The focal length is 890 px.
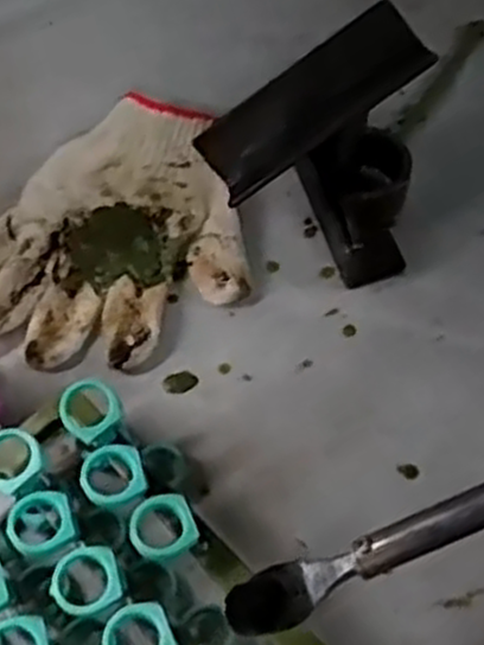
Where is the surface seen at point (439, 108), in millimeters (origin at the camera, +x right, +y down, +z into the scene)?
(139, -150, 609)

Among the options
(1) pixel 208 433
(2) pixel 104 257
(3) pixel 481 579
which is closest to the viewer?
(3) pixel 481 579

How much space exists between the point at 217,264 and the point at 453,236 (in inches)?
5.79

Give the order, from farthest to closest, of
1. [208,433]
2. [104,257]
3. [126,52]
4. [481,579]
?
[126,52], [104,257], [208,433], [481,579]

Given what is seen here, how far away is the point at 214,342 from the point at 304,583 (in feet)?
0.58

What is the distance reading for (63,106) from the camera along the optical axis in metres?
0.61

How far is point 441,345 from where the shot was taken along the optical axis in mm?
508

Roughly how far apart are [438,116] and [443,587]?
318 millimetres

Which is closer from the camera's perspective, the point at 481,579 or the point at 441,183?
the point at 481,579

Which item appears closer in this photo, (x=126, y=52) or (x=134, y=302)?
(x=134, y=302)

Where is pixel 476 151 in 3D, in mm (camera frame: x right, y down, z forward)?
(157, -114, 580)

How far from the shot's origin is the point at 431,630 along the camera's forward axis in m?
0.42

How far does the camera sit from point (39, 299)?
515 mm

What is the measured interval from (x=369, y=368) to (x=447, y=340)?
5.0 centimetres

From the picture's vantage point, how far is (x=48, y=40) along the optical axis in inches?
25.56

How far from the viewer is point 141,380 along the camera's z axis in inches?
19.73

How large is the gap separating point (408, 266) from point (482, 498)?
22.2 centimetres

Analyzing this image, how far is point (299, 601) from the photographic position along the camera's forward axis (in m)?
0.36

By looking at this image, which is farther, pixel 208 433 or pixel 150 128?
pixel 150 128

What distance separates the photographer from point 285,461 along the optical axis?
1.544ft

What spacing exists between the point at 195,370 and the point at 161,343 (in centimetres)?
2.5

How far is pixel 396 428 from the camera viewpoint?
482 mm

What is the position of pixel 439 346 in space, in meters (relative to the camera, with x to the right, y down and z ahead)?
(0.113, 0.014, 0.508)
